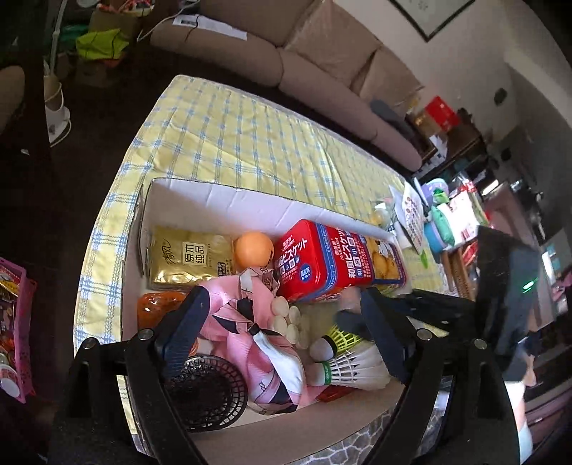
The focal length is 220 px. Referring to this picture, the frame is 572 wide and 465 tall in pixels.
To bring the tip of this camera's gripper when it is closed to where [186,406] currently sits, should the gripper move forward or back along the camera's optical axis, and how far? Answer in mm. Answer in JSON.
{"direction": "back", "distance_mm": 24}

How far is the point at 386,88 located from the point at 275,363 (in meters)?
1.771

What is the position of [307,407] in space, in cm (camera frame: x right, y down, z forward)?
(2.3, 17.5, 16.8)

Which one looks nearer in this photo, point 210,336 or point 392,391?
point 210,336

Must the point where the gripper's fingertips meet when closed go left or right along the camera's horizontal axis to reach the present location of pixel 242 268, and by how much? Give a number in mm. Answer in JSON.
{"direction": "left", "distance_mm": 37}

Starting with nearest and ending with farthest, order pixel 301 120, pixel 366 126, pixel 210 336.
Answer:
pixel 210 336 → pixel 301 120 → pixel 366 126

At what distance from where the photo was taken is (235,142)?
305 mm

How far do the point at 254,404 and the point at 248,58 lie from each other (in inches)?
38.90

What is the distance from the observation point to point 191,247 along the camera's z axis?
0.168 m

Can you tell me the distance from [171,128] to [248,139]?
12.5cm

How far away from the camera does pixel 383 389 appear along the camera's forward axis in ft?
0.577

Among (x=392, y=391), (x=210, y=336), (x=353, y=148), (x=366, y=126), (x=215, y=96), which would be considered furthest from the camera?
(x=366, y=126)

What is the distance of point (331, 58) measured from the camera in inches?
40.72

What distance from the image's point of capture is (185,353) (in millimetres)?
76

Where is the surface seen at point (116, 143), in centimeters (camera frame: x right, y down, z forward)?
(-60.9, -31.6, 57.8)

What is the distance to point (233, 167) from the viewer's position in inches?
10.96

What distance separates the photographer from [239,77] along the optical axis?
720mm

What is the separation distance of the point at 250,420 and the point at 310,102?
1066 millimetres

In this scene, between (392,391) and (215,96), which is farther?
(215,96)

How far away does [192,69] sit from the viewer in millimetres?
641

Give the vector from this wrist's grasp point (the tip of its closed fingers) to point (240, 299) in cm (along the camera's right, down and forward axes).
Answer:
(-3.1, 1.3, 1.6)

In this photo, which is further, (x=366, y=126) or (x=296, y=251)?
(x=366, y=126)

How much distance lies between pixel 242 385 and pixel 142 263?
4.60 inches

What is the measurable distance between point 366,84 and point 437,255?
1300mm

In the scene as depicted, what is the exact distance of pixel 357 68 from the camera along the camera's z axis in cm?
113.8

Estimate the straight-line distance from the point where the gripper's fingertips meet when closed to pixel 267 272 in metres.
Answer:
0.066

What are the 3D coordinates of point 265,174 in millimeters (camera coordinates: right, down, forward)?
(-27, -79, 301)
